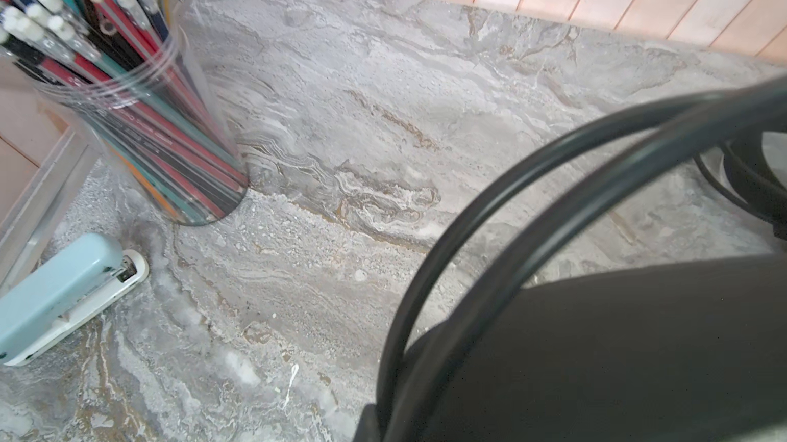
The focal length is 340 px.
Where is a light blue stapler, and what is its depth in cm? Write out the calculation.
Pixel: (93, 272)
Edge pixels: (29, 274), (71, 331)
Apparent size = sqrt((71 - 29)^2 + (331 - 274)^2) = 71 px
Real size: about 4.9 cm
Depth = focal length * real size / apparent size = 340 * 4.9 / 71 = 23.5 cm
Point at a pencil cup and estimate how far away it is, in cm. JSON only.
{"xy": [150, 119], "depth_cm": 21.1}
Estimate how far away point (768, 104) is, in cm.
4.7
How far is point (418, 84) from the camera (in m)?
0.398
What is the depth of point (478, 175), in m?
0.353
